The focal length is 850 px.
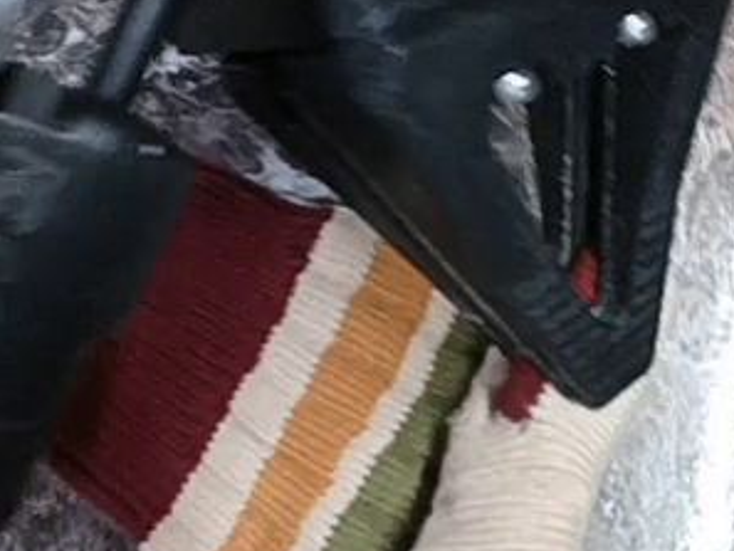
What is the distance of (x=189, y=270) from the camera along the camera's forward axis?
17.2cm

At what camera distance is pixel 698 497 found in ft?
0.514

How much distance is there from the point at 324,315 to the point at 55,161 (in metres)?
0.089

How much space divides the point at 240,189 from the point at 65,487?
0.073m

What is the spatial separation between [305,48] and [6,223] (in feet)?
0.121

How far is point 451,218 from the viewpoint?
0.102 m

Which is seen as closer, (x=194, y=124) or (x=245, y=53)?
(x=245, y=53)

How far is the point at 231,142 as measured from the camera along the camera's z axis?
0.190 meters

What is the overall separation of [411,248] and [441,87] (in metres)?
0.040

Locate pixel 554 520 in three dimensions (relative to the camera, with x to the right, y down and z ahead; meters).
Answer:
(0.028, 0.038, 0.124)

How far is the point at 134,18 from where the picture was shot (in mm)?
92

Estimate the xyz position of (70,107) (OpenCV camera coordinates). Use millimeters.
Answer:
(-30, -17, 81)

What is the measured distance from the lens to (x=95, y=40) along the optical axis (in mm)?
204

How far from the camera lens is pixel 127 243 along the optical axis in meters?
0.084

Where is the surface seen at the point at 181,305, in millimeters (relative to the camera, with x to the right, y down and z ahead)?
(-37, 6, 169)

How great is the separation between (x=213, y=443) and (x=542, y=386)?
0.064 meters

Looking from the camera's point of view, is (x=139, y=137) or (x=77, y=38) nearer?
(x=139, y=137)

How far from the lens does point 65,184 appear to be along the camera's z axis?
0.079 meters

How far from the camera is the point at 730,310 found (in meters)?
0.168

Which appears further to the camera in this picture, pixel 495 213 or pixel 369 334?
pixel 369 334

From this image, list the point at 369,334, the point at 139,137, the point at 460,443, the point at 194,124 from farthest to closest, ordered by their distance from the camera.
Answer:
the point at 194,124
the point at 369,334
the point at 460,443
the point at 139,137

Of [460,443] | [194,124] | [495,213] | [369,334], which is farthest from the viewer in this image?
[194,124]

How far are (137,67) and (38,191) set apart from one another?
0.022 meters
